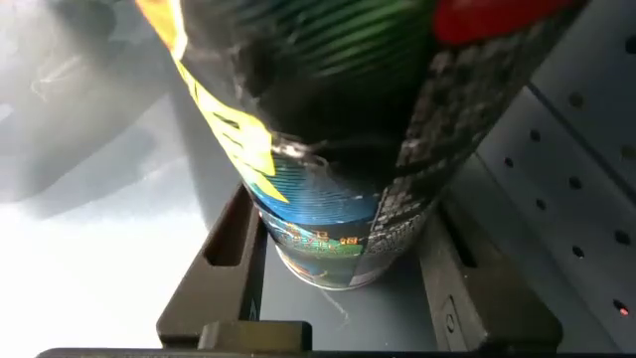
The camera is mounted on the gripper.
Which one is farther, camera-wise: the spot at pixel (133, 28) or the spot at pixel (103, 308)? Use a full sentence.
Between the spot at pixel (133, 28) and the spot at pixel (103, 308), the one lying at greater depth is the spot at pixel (133, 28).
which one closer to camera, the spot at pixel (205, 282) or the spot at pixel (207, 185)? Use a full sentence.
Comparing how far the spot at pixel (205, 282) and the spot at pixel (207, 185) are from the camera, the nearer is the spot at pixel (205, 282).
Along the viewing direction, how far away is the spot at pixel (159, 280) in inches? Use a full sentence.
The range from the camera to the spot at pixel (159, 280) is 7.0 inches.
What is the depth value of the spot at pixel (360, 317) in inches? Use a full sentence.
The camera depth at the spot at pixel (360, 317) is 6.5 inches.
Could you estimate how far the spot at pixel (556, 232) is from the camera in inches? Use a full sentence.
Seen from the camera, the spot at pixel (556, 232) lies at a depth of 6.3 inches.
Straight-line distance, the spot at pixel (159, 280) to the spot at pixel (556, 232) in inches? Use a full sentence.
The straight-line distance between the spot at pixel (159, 280) and the spot at pixel (556, 232) is 8.2 inches.
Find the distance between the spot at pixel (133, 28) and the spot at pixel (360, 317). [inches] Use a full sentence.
The segment joining the spot at pixel (133, 28) and the spot at pixel (360, 317) has a length of 10.5 inches.
